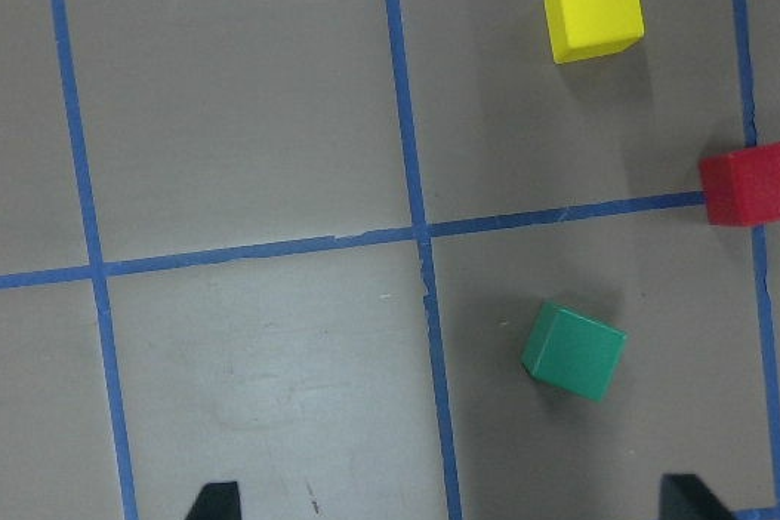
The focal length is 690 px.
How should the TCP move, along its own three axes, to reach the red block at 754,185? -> 22.0 centimeters right / 6.4 centimeters up / 29.5 centimeters forward
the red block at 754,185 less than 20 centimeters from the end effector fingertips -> nope
